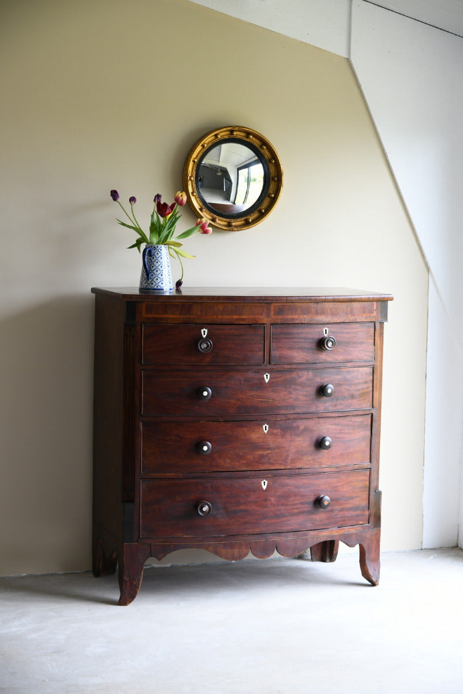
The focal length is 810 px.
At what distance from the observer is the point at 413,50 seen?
3596 millimetres

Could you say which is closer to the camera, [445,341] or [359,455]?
[359,455]

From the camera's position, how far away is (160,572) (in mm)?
3323

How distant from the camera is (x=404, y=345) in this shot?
3.69 metres

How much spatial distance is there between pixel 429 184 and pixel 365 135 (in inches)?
14.9

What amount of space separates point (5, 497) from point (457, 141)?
253 centimetres

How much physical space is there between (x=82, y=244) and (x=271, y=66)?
43.5 inches

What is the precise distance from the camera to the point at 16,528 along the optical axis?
3.20m

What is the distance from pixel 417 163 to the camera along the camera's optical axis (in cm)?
364

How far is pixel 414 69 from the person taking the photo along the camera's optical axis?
11.8 feet

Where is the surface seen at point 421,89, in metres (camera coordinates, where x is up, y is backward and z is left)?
(1.15, -3.62, -0.85)

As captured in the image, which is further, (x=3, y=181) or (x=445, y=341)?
(x=445, y=341)

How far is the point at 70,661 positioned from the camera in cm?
248

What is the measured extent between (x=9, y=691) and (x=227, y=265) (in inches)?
72.8

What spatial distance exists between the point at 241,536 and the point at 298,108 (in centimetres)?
181

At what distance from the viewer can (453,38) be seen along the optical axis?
3.67 metres

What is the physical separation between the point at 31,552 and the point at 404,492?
1681mm

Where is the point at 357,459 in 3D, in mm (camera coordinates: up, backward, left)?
(-435, -3109, -486)

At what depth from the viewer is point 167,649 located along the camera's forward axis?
8.49 feet

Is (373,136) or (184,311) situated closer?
(184,311)

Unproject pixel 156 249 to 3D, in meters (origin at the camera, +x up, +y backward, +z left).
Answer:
(0.36, -2.98, 0.28)
